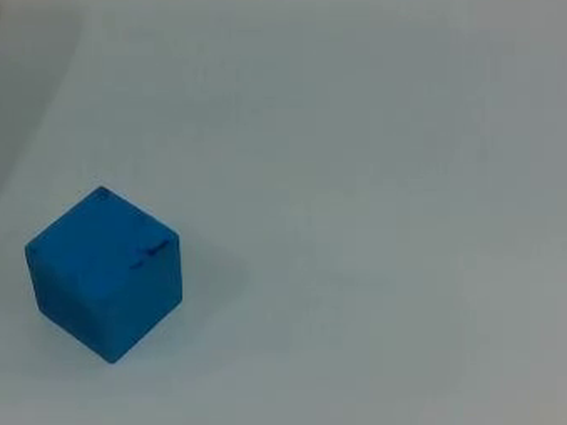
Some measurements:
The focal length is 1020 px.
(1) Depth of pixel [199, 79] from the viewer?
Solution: 0.60 m.
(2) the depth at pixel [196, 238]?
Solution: 0.51 m.
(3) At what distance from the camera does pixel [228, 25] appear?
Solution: 0.63 m.
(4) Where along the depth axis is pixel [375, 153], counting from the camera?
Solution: 0.56 m.
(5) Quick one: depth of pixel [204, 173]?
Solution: 0.55 m.
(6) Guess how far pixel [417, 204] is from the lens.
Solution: 0.54 m.
